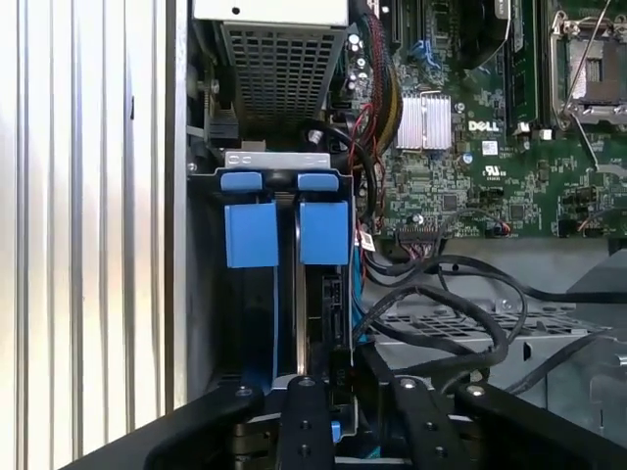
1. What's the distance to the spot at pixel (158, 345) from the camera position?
0.299 m
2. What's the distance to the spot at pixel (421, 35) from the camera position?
0.311 m
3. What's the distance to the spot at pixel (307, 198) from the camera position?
0.164 m
